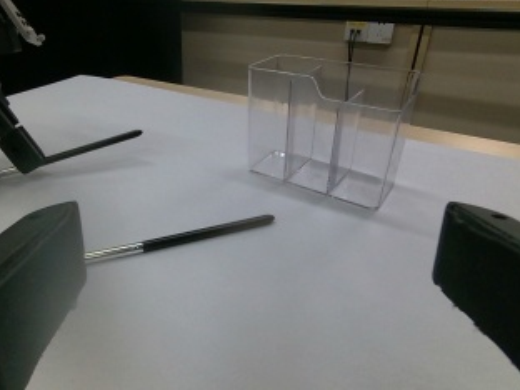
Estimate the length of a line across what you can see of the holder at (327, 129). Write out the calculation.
True size ~ 11.7 cm
Edge pixels: (317, 193), (336, 61)
Apparent size = sqrt((336 - 317)**2 + (193 - 61)**2) = 133 px
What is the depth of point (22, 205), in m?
0.315
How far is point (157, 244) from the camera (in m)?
0.260
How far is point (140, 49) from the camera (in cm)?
137.5
